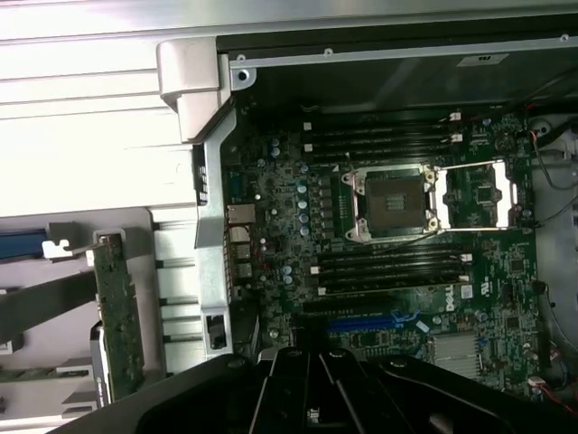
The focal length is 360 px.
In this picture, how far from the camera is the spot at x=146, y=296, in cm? Depth: 36.7 cm.
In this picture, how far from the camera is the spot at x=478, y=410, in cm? Depth: 7.9 cm.
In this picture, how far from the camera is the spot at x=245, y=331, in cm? Depth: 26.6 cm.
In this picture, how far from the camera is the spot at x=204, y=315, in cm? Depth: 20.3 cm.
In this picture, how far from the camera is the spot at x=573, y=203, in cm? Depth: 37.0 cm.
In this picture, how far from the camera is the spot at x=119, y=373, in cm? Depth: 30.1 cm.
